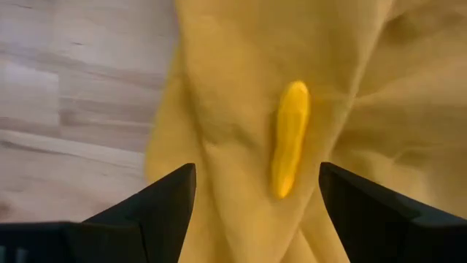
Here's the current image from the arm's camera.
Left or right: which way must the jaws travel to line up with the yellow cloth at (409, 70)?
right
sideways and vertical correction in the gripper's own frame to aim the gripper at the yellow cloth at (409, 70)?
Right: 8.3 centimetres; up: 4.2 centimetres
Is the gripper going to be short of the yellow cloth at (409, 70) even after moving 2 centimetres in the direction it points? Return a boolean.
True
